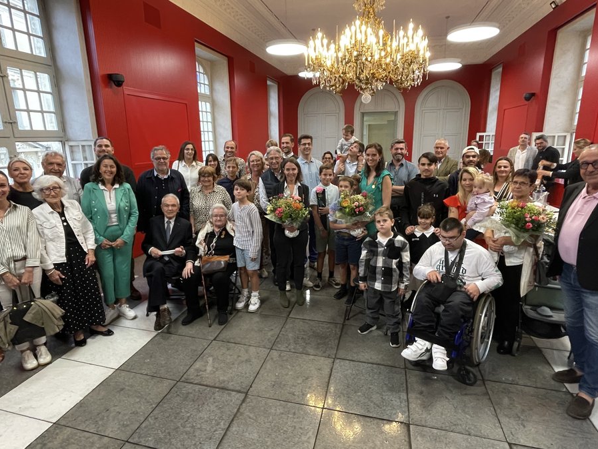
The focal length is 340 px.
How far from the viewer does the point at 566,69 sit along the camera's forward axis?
6261 millimetres

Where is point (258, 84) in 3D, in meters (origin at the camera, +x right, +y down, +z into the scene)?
(-1.14, -3.88, 9.48)

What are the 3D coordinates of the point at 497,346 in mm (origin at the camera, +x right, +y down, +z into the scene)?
(1713, 1059, 3007)

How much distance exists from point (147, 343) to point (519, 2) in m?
8.46

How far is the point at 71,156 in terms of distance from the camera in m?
4.63

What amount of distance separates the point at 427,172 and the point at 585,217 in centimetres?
155

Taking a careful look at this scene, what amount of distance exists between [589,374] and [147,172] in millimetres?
4217

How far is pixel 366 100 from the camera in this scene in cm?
560

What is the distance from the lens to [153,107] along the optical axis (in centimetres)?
536

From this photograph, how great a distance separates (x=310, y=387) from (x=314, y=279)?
198cm

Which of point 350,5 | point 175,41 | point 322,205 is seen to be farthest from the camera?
point 350,5

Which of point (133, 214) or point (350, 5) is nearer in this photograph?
point (133, 214)

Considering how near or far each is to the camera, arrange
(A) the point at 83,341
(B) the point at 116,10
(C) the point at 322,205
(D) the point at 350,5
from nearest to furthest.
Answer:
(A) the point at 83,341, (C) the point at 322,205, (B) the point at 116,10, (D) the point at 350,5

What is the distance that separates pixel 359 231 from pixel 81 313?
2.70 meters

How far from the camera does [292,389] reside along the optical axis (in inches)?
97.8

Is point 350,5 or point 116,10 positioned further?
point 350,5

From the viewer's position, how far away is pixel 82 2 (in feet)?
13.7

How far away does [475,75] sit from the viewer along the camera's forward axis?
10726 millimetres

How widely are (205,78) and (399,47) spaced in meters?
4.64

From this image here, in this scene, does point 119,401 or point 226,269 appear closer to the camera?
point 119,401

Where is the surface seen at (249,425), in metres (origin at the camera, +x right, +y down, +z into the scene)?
(-0.32, 1.28, 2.16)

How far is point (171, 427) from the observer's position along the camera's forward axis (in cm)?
215

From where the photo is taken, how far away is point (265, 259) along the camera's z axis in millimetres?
5099
